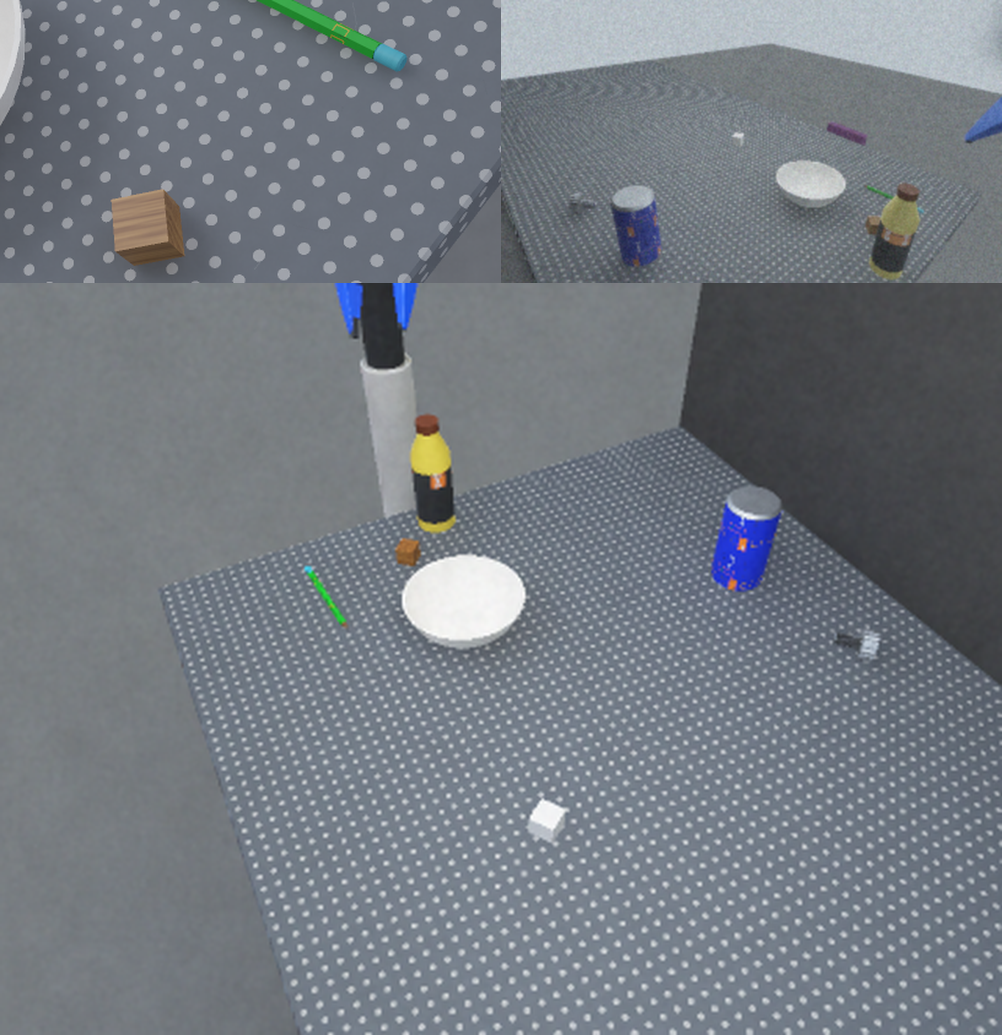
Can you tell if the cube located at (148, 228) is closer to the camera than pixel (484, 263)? yes
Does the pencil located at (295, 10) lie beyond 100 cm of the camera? no
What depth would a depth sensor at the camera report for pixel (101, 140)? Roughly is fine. 45 cm
